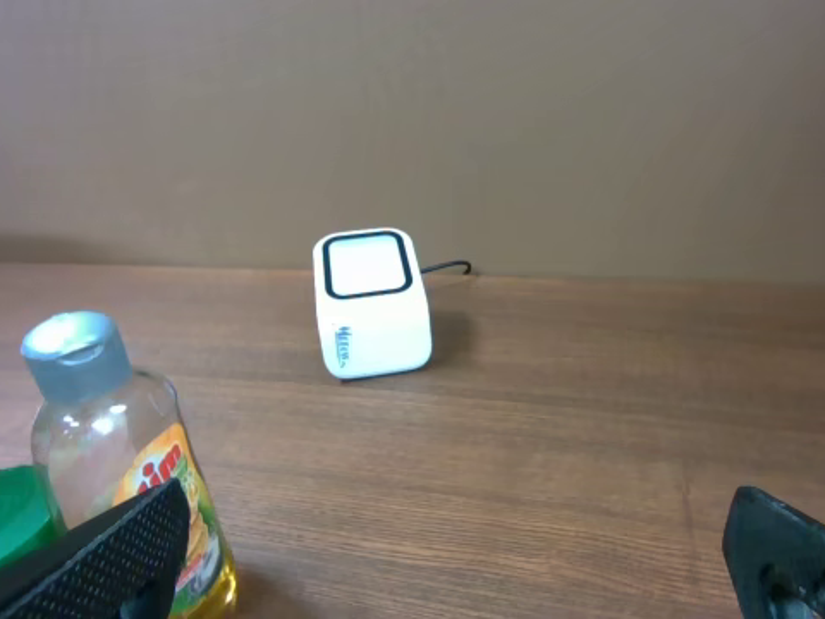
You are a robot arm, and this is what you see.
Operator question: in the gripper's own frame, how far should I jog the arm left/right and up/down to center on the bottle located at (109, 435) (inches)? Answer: Shift 5.3 inches left and 2.5 inches down.
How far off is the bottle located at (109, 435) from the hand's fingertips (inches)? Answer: Around 7.1 inches, I'd say.
